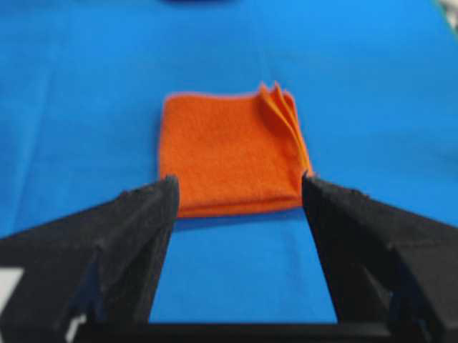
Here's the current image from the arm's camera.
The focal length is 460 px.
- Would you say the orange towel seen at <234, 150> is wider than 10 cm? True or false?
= true
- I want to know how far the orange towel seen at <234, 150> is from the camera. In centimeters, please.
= 45.7
